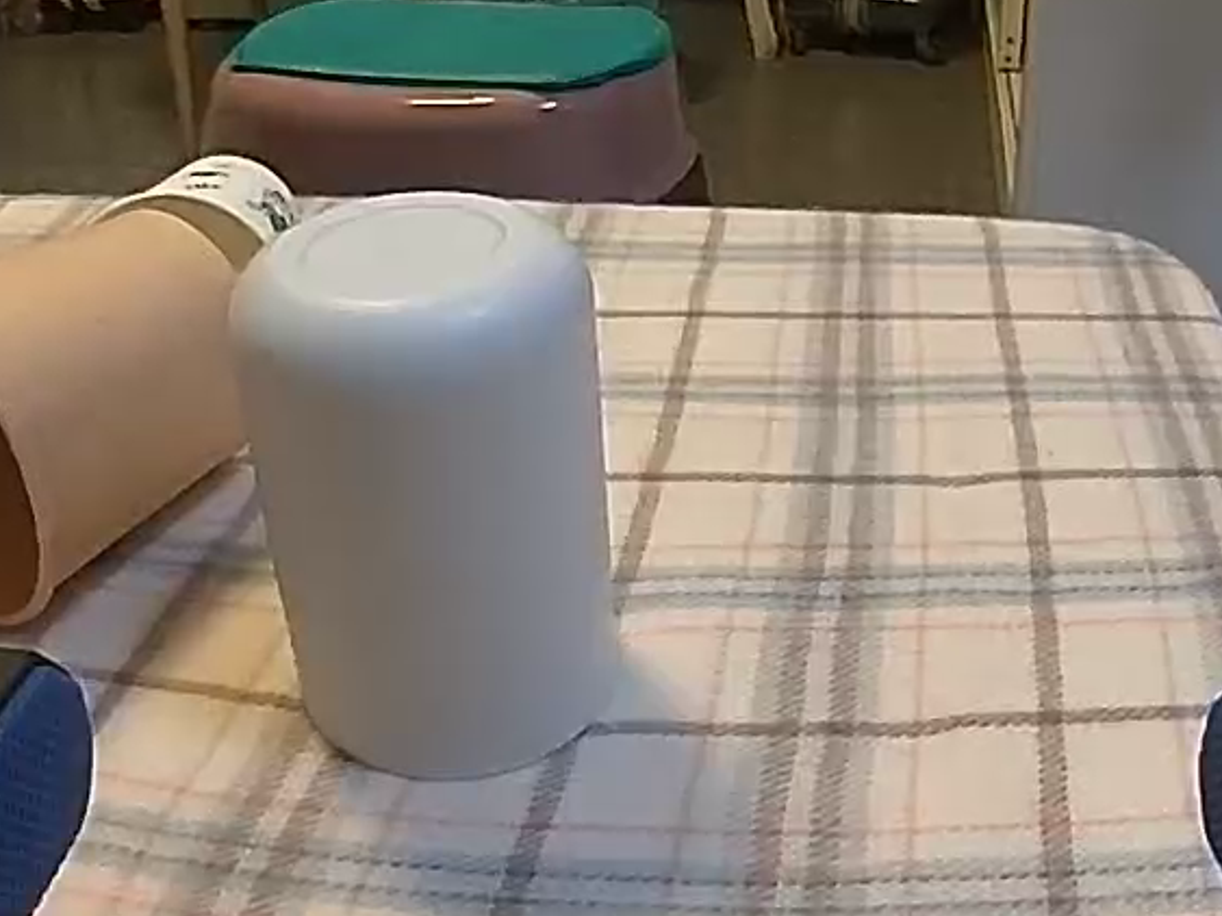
How long is the white cup located at column 415, row 346 in reality?
Options: 11.5 cm | 18.8 cm
Answer: 11.5 cm
distance the white cup located at column 415, row 346 and the brown cup located at column 42, row 396
Options: 10.5 cm | 21.6 cm
Answer: 10.5 cm
Find the depth of the white cup located at column 415, row 346.
Options: 22.0 cm | 75.2 cm | 40.7 cm
Answer: 22.0 cm
How wide is the white cup located at column 415, row 346 where the fingers would close on it?
Options: 19.3 cm | 6.3 cm | 11.0 cm | 33.6 cm
Answer: 6.3 cm
Can you tell how far the brown cup located at column 42, row 396 is from the camera?
Options: 14.6 cm | 26.8 cm
Answer: 26.8 cm
